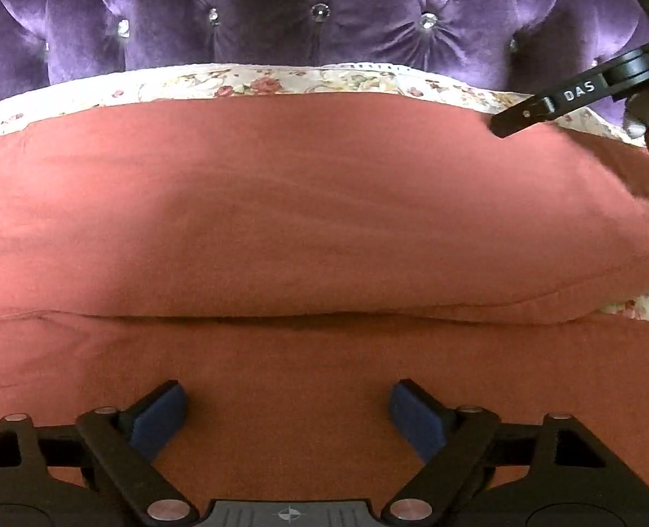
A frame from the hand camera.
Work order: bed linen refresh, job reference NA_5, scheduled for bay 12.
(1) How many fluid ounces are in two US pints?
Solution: Two US pints equal 32 US fluid ounces.
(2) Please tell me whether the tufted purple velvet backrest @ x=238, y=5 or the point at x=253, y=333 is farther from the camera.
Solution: The tufted purple velvet backrest @ x=238, y=5.
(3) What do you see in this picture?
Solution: I see rust-orange fabric spread over a floral-patterned cloth, with purple button-tufted upholstery behind it, my two blue-padded jaws at the bottom, and a black device marked DAS at the upper right.
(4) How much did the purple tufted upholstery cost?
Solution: Can't tell from the photo.
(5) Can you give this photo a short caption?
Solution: Rust-orange fabric lies over a floral cloth in front of purple tufted upholstery, with black gripper parts in view.
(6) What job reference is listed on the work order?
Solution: The job reference is NA_5.
